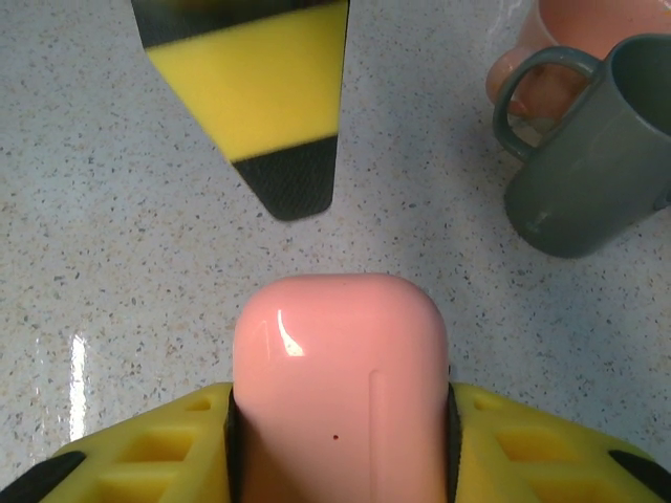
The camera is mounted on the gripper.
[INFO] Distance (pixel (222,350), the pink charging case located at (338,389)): 17 cm
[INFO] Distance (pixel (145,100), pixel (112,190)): 8 cm
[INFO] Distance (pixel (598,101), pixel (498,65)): 9 cm
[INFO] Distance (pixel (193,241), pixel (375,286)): 20 cm
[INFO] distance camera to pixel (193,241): 26 cm
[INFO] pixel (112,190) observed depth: 27 cm
